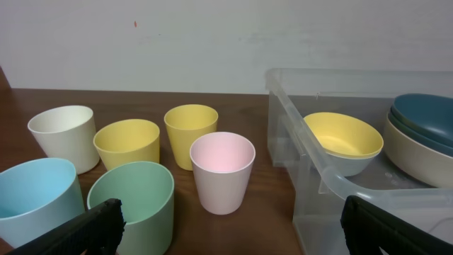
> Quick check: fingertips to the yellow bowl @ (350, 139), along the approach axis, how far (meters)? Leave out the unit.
0.260
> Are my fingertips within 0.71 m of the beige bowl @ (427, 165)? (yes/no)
yes
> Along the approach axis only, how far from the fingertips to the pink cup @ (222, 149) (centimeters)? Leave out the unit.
18.9
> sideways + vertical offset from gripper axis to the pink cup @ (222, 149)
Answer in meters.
0.007 to the left; 0.087 down
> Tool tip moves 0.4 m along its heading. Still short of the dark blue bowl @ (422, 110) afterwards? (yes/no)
no
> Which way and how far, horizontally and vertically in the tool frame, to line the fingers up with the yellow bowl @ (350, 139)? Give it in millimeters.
201 to the right; 110 down
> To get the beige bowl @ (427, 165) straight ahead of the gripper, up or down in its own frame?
down
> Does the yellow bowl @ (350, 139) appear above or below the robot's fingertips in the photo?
above
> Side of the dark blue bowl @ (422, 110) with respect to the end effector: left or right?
right
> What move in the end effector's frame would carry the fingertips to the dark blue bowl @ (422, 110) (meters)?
0.282 to the right; 0.050 down; 0.237 forward
